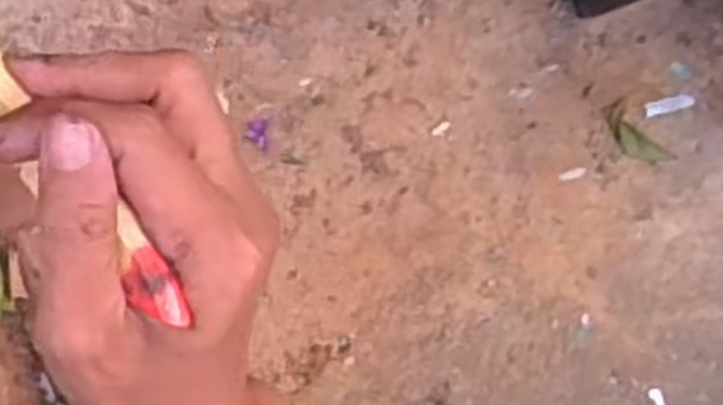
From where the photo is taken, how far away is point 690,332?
1.576 feet

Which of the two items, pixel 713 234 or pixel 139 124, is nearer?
pixel 139 124

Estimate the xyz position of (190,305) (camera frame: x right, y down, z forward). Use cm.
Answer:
(-4.4, 2.7, 27.5)

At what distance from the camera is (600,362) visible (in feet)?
1.58

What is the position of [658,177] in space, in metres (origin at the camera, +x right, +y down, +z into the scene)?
(0.135, -0.011, 0.476)

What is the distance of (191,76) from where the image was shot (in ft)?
0.94

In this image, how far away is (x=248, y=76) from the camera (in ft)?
1.60

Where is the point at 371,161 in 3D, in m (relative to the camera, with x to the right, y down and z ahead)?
(0.005, -0.019, 0.485)

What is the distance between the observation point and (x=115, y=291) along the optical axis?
27.4 cm

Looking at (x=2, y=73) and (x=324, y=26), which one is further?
(x=324, y=26)

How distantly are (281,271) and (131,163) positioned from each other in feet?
0.74

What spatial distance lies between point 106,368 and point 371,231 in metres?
0.22

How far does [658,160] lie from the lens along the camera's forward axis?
475 mm

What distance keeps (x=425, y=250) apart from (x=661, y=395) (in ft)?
0.42

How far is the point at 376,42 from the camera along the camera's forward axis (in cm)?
48.2

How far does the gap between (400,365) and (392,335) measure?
1.4 centimetres

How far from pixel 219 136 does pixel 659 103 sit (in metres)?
0.26

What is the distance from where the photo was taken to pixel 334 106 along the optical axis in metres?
0.48

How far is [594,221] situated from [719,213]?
57 mm

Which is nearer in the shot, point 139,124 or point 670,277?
point 139,124

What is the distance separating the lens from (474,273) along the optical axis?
484 millimetres
